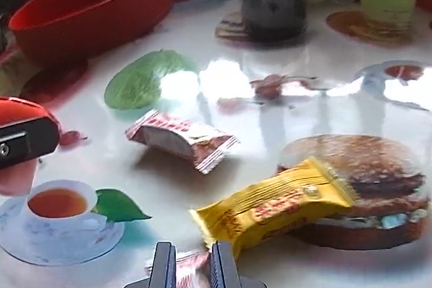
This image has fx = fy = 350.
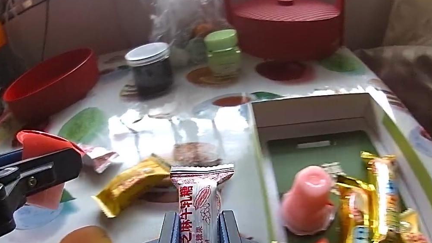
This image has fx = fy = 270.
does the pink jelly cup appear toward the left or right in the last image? right
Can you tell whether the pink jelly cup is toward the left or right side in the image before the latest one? left
